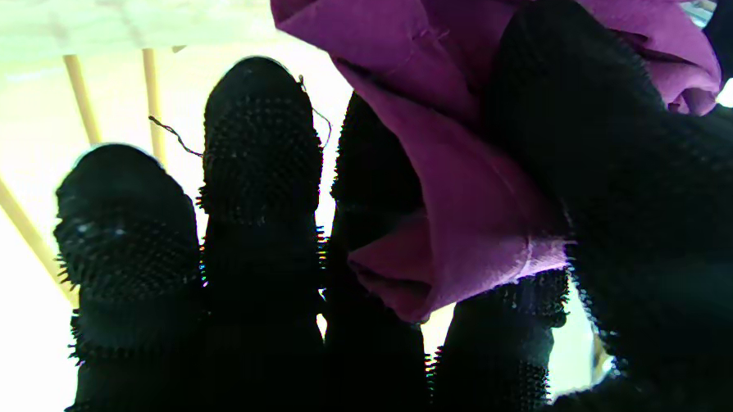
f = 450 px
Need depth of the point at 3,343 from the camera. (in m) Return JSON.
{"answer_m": 0.354}
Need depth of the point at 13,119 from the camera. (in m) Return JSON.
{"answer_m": 0.355}
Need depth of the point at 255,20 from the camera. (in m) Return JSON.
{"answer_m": 0.382}
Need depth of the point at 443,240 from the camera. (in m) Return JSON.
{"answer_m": 0.075}
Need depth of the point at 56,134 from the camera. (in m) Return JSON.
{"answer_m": 0.375}
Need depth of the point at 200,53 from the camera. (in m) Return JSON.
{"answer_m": 0.445}
